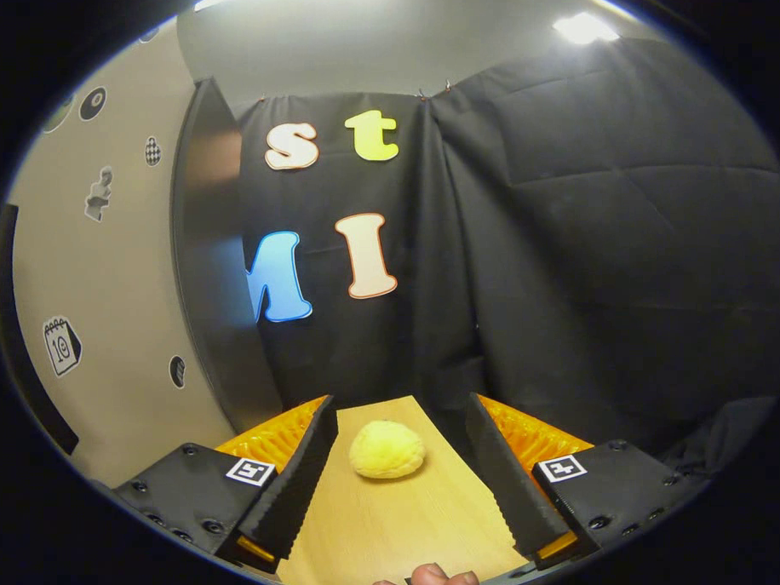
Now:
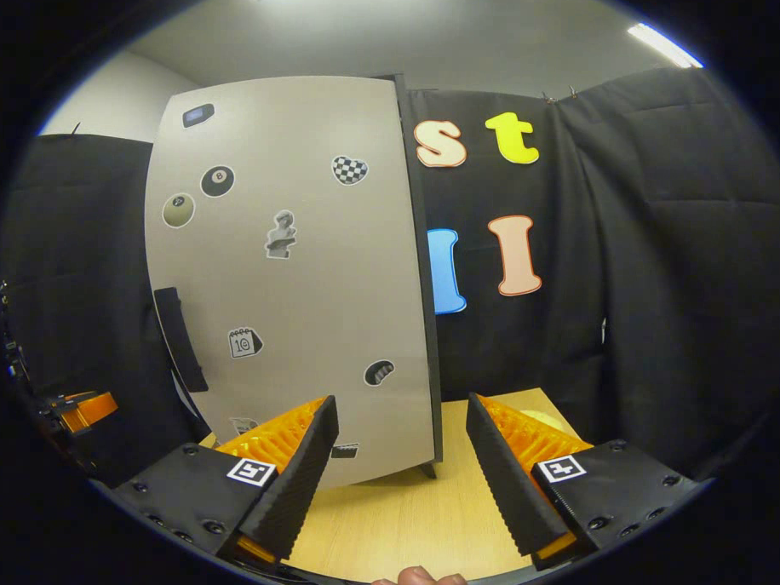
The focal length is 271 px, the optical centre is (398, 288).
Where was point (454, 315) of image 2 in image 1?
[300, 322]
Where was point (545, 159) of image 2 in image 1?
[405, 155]
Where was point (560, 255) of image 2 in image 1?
[421, 252]
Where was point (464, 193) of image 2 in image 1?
[310, 194]
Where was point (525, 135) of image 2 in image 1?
[387, 132]
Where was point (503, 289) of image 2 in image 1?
[354, 291]
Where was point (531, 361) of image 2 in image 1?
[399, 367]
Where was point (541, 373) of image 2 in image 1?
[417, 379]
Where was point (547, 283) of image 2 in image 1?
[405, 283]
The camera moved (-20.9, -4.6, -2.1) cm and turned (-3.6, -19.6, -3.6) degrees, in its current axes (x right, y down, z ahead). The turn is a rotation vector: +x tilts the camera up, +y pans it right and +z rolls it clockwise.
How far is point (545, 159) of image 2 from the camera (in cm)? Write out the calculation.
Same point in image 1: (405, 155)
Lens distortion: too large to triangulate
Depth ≈ 84.7 cm
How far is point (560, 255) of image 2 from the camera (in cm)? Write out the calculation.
Same point in image 1: (421, 252)
Lens distortion: too large to triangulate
Depth ≈ 87.0 cm
